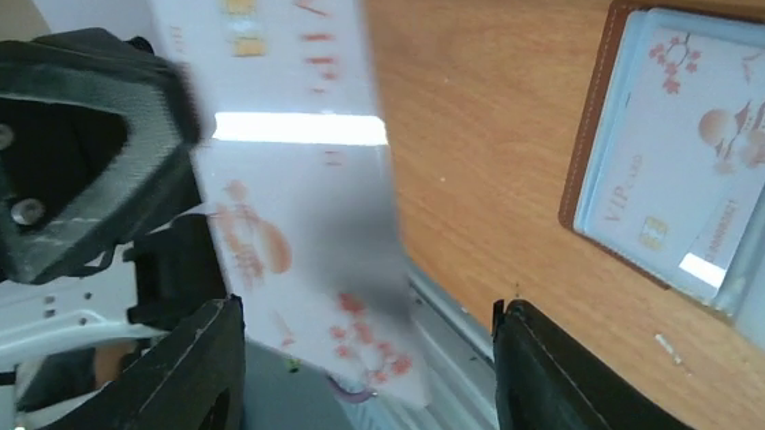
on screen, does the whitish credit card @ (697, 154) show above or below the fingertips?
above

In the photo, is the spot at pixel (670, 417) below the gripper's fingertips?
yes

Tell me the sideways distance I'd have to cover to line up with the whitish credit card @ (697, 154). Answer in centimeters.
11.3 right

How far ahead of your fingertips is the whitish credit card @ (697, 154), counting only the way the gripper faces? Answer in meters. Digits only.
0.093

